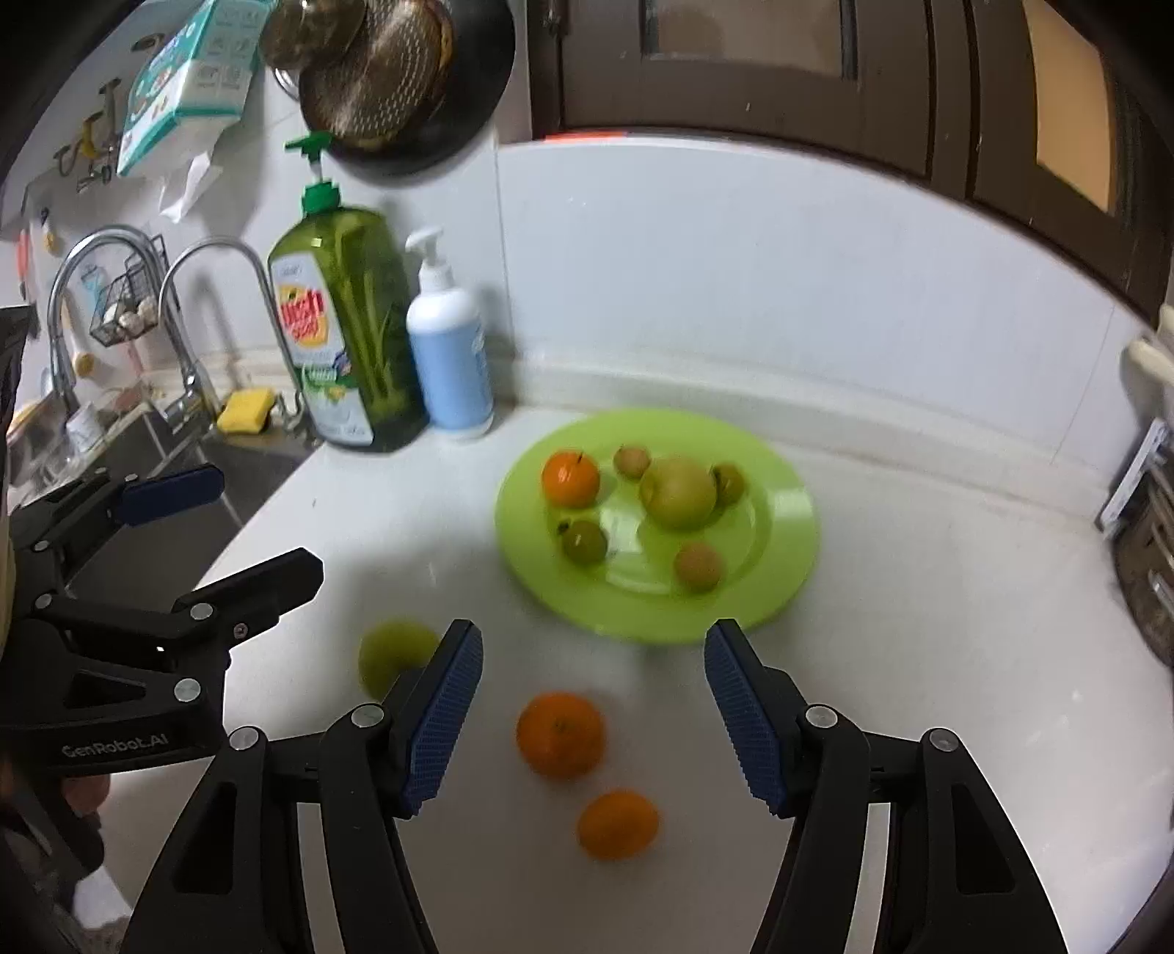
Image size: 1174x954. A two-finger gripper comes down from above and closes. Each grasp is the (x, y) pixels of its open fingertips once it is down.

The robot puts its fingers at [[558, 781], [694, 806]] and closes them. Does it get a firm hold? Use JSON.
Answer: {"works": false, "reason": "slips"}

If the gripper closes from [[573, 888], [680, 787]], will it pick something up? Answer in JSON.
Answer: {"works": true}

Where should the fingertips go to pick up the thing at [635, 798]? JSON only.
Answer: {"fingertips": [[558, 812], [677, 842]]}

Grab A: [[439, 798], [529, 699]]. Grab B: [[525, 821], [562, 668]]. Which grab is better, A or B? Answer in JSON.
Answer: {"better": "B", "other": "slips"}

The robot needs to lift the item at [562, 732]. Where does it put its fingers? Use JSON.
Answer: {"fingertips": [[501, 758], [625, 728]]}

